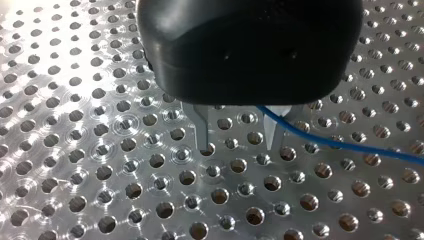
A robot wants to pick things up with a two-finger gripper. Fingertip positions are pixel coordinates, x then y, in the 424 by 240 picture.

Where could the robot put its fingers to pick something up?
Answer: [[295, 107], [319, 178]]

